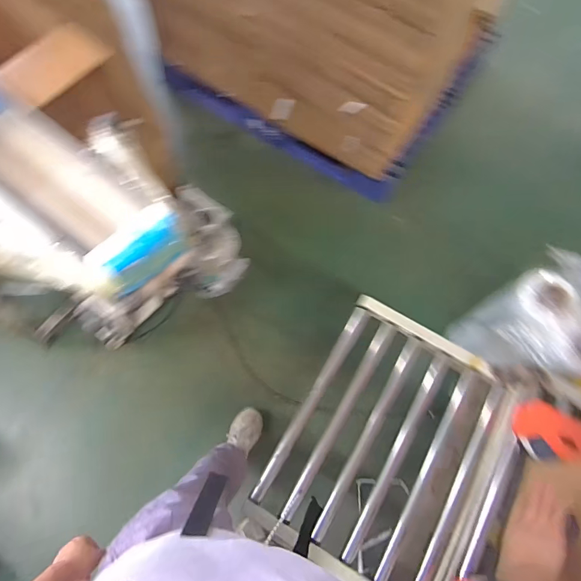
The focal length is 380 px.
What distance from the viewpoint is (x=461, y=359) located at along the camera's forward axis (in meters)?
0.92

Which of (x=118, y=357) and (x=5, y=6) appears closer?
(x=5, y=6)

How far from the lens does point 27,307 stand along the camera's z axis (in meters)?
1.25

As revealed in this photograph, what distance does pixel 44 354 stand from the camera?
51.79 inches

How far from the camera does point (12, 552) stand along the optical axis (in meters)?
1.09

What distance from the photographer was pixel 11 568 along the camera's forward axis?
3.505 feet

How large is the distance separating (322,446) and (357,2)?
48.43 inches

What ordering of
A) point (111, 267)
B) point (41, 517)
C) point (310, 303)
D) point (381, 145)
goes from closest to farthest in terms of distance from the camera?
1. point (111, 267)
2. point (41, 517)
3. point (381, 145)
4. point (310, 303)

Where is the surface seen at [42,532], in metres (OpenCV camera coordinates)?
(-0.807, 0.791, 1.148)

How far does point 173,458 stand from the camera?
4.310 ft

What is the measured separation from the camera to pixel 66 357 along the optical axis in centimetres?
133.8

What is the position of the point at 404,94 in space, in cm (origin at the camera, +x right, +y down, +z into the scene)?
(36.1, -62.3, 131.5)

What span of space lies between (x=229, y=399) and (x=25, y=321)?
2.464 feet

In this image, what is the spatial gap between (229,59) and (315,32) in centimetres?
41.3

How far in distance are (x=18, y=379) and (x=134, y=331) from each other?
0.43m

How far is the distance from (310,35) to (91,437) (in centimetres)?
156.8

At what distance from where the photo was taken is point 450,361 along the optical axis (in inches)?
36.91

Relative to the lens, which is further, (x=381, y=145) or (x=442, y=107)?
(x=442, y=107)

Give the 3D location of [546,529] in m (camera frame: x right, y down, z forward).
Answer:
(0.369, 0.348, 0.553)

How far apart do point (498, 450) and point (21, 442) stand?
145.0cm

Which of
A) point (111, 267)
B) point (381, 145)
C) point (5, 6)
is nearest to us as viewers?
point (111, 267)

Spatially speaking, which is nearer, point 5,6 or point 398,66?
point 5,6

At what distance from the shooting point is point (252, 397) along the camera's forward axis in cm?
136.5
